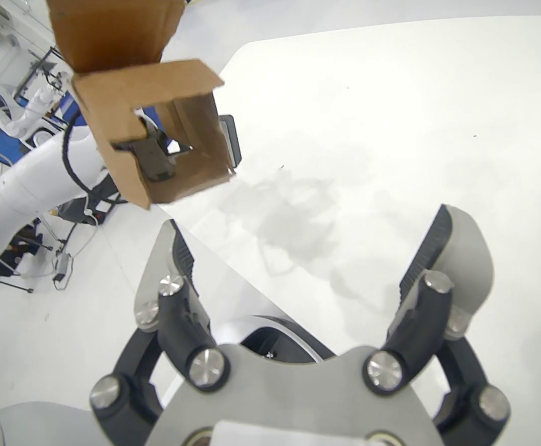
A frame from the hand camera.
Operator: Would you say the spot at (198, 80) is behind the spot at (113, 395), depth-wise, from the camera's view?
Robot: Yes.
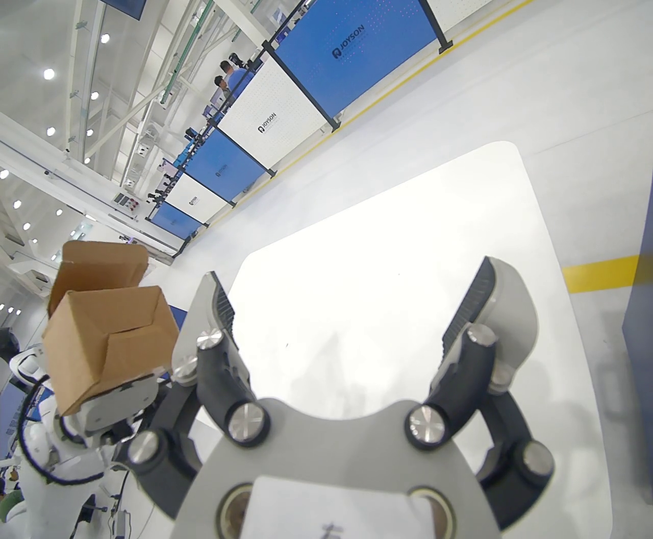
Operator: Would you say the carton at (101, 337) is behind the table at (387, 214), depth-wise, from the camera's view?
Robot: No.
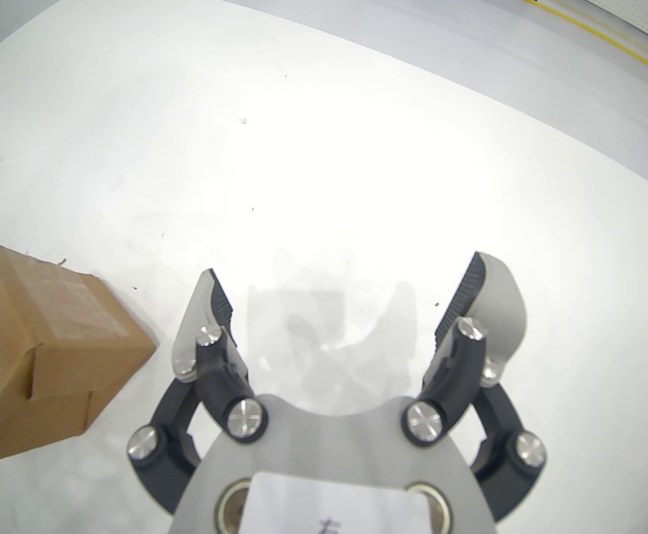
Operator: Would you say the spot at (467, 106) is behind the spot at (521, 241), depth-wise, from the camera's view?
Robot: Yes.
